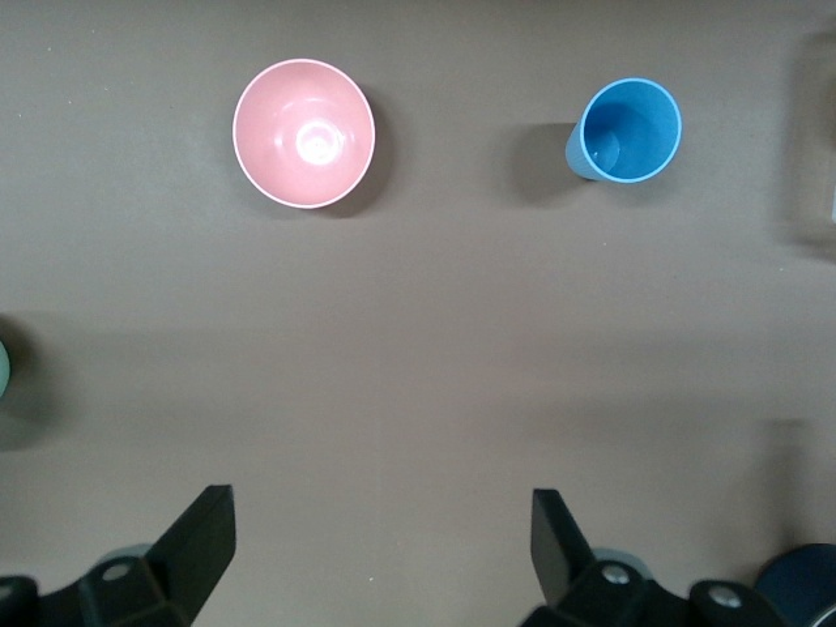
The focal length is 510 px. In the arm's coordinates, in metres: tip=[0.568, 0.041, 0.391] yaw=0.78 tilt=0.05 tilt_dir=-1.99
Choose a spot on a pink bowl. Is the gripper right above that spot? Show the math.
Pink bowl: pixel (303, 131)
Spot straight below the gripper: (424, 322)
Error right in the picture: about -0.122 m
Error up in the picture: about 0.199 m
Picture right, in the arm's axes = (cos(yaw), sin(yaw)) = (cos(0.78), sin(0.78)) = (0.711, 0.703)
Picture up, in the arm's axes = (-sin(yaw), cos(yaw)) = (-0.703, 0.711)
Move = error right * picture right + error up * picture up = -0.122 * (0.711, 0.703) + 0.199 * (-0.703, 0.711) = (-0.227, 0.056) m
New position = tip + move = (0.568, 0.041) + (-0.227, 0.056) = (0.341, 0.097) m
Length of the move = sqrt((-0.227)^2 + 0.056^2) = 0.234 m
Lined up (within 0.02 m)? 0.234 >= 0.02, so no
